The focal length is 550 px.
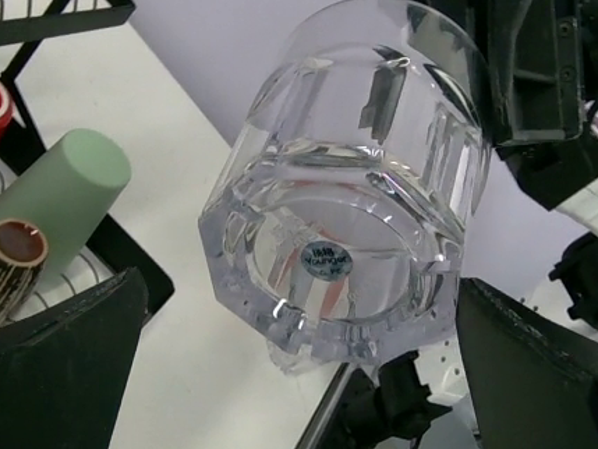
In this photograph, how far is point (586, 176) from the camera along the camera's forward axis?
34.1 cm

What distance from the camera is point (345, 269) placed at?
12.7 cm

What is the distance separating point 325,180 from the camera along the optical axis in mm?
116

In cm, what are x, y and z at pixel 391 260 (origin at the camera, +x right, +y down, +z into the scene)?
(2.1, 0.8, 12.3)

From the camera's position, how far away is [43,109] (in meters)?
0.66

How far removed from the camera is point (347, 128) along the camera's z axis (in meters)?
0.12

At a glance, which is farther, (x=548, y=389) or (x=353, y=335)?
(x=353, y=335)

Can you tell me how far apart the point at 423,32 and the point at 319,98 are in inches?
1.82

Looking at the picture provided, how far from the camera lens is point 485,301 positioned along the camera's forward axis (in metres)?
0.12

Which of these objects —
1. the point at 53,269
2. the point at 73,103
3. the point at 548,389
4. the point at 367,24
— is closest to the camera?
the point at 548,389

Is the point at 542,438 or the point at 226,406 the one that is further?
the point at 226,406

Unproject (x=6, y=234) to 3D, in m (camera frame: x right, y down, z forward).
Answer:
(-0.210, 0.007, 0.398)

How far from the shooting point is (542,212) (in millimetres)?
825

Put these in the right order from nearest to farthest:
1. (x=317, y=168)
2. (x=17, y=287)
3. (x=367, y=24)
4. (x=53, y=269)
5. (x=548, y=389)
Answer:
(x=548, y=389) → (x=317, y=168) → (x=367, y=24) → (x=17, y=287) → (x=53, y=269)

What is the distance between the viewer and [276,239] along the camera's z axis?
0.416 feet

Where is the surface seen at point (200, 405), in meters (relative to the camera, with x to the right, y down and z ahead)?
(-0.103, 0.189, 0.577)

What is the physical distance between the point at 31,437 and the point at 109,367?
33 millimetres

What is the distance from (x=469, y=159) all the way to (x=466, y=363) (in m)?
0.05

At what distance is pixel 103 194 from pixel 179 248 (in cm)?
25.4

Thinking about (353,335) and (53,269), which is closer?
(353,335)

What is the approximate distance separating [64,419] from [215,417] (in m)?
0.51

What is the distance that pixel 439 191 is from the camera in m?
0.12

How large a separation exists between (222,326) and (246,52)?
1.601 ft
